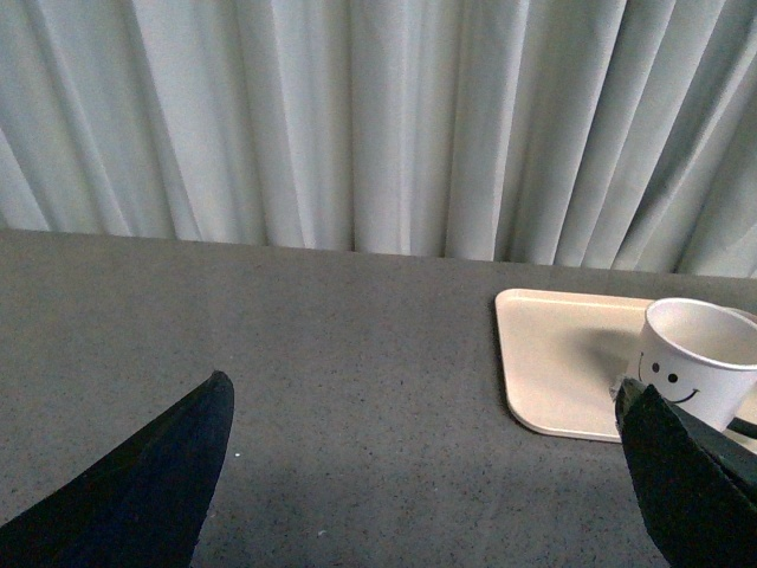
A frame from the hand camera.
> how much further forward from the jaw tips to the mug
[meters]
That'd be 0.194m.
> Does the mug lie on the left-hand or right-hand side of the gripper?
Right, that's it.
